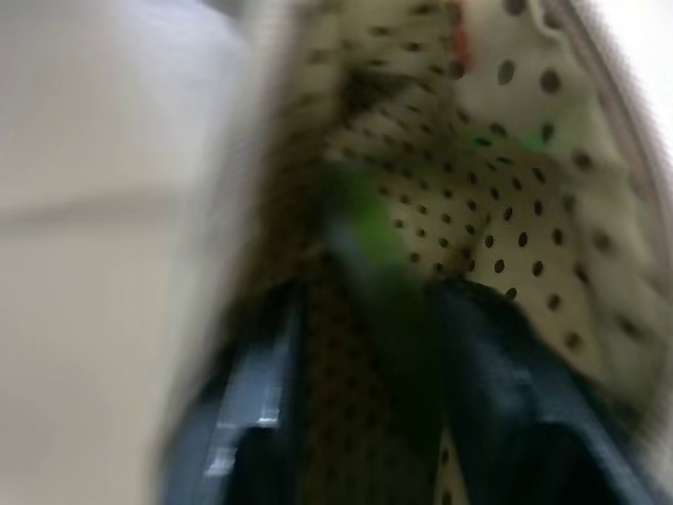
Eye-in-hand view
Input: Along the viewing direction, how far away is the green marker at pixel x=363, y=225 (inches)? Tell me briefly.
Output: Close to 4.9 inches.
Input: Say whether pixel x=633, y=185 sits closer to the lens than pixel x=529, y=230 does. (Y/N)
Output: Y.
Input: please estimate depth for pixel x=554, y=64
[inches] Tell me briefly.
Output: 2.6 inches or so.
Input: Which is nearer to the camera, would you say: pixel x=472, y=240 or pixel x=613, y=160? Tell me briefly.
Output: Pixel x=613, y=160, by the look of it.
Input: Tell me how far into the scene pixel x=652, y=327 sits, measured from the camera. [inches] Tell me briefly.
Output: I'd say 2.5 inches.
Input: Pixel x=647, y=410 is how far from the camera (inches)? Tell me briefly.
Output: 2.5 inches from the camera.
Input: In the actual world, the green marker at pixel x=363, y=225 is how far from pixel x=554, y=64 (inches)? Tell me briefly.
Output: Roughly 2.7 inches.
